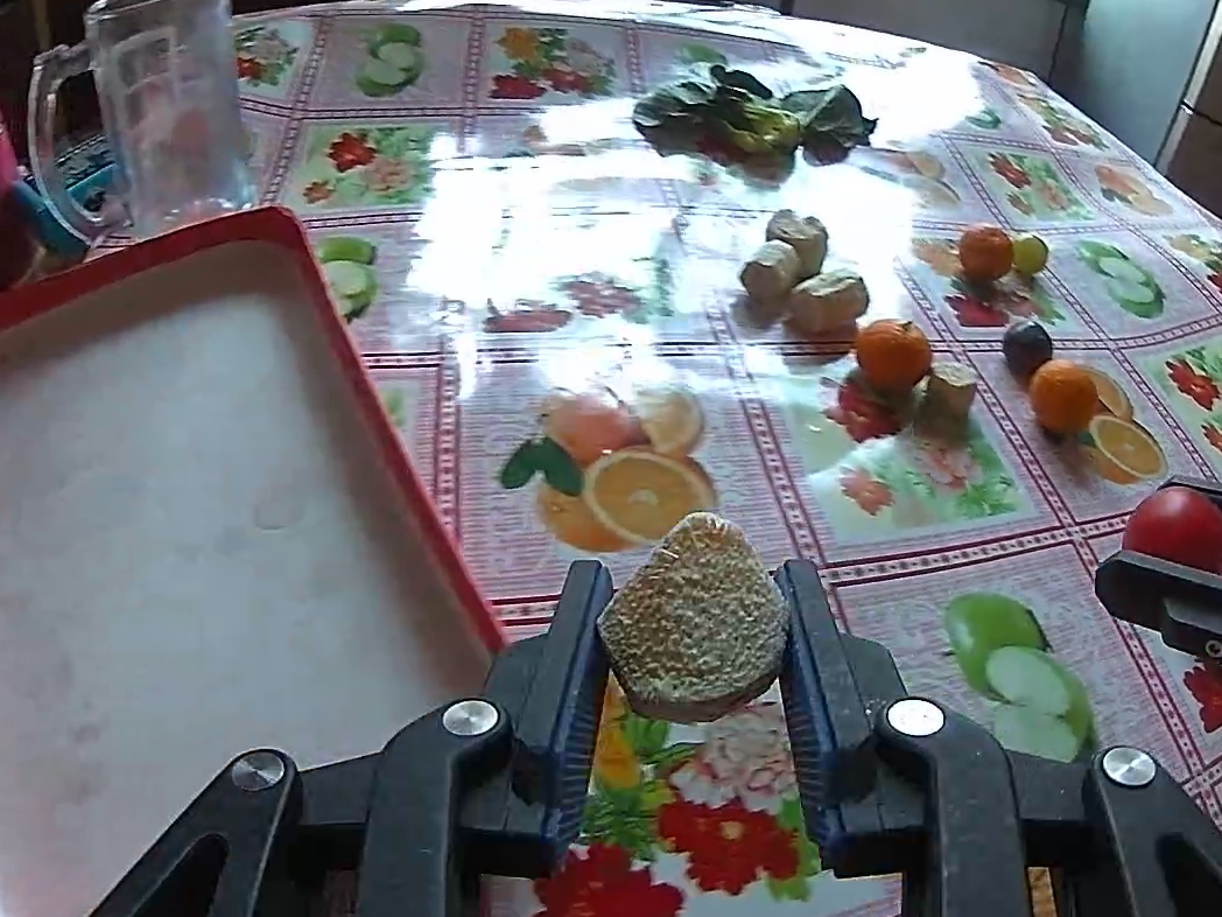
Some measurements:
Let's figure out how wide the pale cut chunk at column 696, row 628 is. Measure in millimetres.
26 mm.
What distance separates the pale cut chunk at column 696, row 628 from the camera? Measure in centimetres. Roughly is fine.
10 cm.
